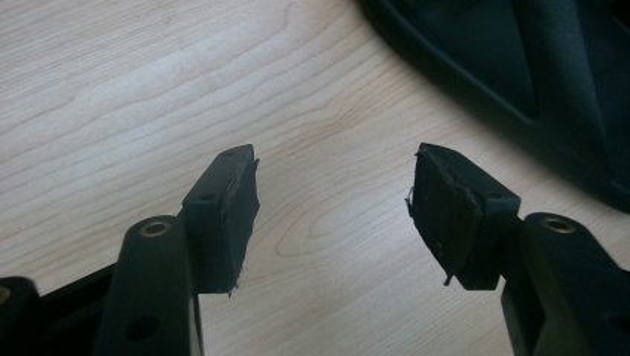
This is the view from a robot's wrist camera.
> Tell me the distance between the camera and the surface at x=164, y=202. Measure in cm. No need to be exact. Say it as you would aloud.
eighteen centimetres
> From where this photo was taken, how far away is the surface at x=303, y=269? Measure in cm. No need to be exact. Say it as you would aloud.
nineteen centimetres
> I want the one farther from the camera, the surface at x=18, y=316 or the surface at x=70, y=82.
the surface at x=70, y=82
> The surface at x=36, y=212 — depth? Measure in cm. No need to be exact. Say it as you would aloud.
seventeen centimetres
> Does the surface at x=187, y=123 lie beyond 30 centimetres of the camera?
no
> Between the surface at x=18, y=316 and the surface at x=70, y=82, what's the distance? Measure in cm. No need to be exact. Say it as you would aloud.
seventeen centimetres
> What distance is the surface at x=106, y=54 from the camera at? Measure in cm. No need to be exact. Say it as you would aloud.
eighteen centimetres
